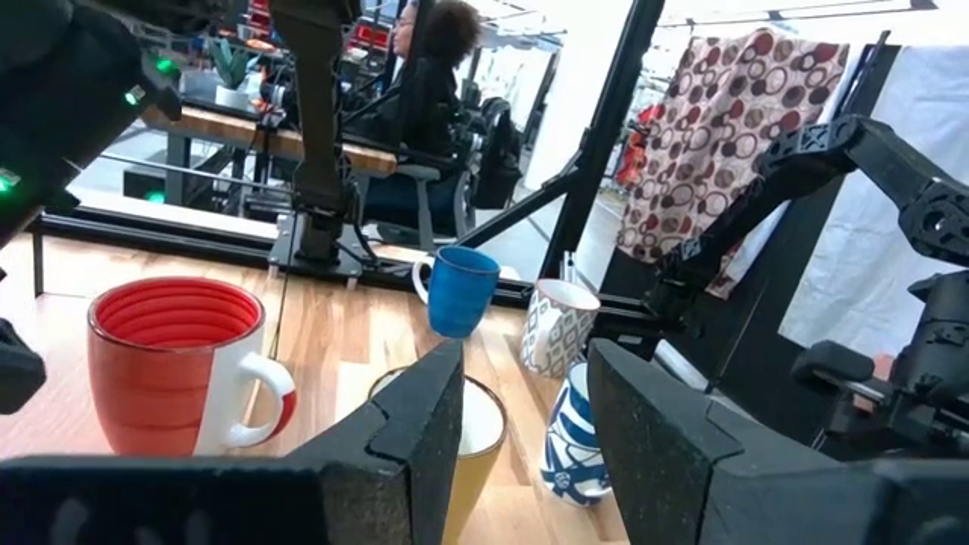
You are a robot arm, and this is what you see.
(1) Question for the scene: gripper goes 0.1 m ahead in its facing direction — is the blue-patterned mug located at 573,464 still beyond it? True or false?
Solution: true
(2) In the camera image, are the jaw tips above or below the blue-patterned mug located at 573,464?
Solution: above
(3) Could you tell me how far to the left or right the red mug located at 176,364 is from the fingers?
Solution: 0.171 m to the left
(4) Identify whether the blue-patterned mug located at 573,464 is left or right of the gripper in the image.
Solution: right
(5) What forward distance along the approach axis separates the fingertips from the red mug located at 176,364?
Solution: 0.123 m
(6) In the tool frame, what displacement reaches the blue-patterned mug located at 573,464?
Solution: 0.061 m to the right; 0.235 m down; 0.239 m forward
